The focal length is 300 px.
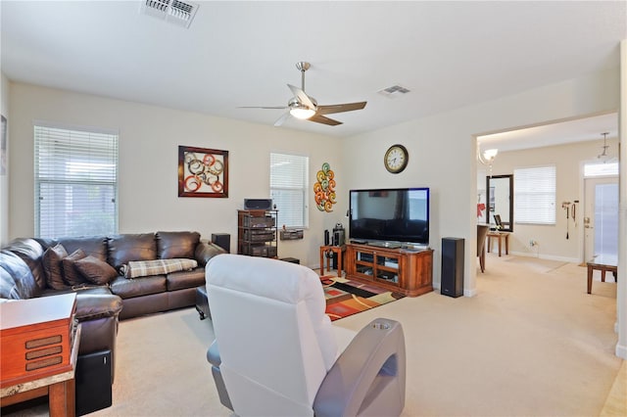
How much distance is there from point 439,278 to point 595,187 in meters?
4.76

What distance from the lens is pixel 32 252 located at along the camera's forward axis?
2.99 m

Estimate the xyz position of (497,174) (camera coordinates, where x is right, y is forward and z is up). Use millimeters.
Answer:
(4940, 8172, 909)

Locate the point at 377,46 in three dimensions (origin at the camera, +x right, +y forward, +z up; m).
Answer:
(0.56, 2.65, 1.41)

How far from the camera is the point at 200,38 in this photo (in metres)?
2.54

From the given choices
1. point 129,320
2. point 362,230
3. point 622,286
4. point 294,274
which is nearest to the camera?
point 294,274

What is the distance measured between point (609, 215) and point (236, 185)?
766 centimetres

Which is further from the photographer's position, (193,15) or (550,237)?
(550,237)

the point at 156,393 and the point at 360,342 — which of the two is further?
the point at 156,393

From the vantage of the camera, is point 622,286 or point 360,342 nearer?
point 360,342

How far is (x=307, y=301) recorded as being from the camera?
1.22 meters

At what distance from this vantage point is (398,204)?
16.1ft

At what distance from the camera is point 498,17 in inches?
87.4

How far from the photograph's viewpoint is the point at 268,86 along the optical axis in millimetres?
3557

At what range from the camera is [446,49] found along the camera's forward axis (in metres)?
2.68

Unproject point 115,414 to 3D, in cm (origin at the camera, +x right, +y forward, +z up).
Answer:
(-124, 190, -129)

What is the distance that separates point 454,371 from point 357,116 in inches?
145

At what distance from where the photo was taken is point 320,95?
151 inches

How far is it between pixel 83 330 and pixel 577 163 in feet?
29.3

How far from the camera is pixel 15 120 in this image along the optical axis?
3.50 meters

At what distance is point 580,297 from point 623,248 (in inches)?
85.8

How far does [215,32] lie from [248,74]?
794mm

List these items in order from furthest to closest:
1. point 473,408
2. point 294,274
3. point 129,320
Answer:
point 129,320 > point 473,408 > point 294,274
